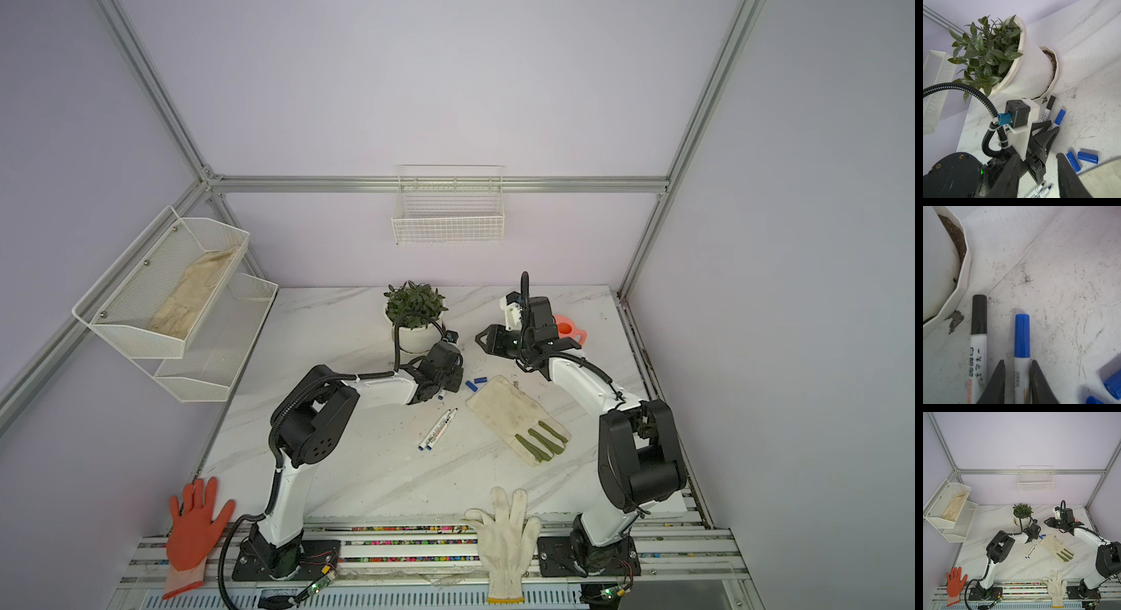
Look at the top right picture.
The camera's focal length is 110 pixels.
(1) How much is the distance from the green light near (x=981, y=171) to the blue connector near (x=1004, y=118) (centimetres)? Answer in JSON.
Solution: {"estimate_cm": 6}
(2) What distance separates the blue connector near (x=1004, y=118) from the camera (centimetres)? Answer in JSON.
Solution: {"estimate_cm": 15}
(3) Tell me if the white bracket near (x=1029, y=130) is beyond 30 centimetres from the camera. Answer in JSON.
Solution: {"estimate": false}
(4) Am I right that pixel (x=1065, y=10) is closer to the camera than the green light near (x=981, y=171), or not? Answer in JSON.
Solution: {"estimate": false}
(5) Depth to pixel (x=1014, y=185), please. (in centimetres) Answer in JSON.
Solution: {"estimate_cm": 8}
(6) Next: depth of pixel (x=1040, y=177) minus depth of pixel (x=1063, y=163). (in centimetres) Answer in JSON.
Solution: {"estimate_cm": 12}
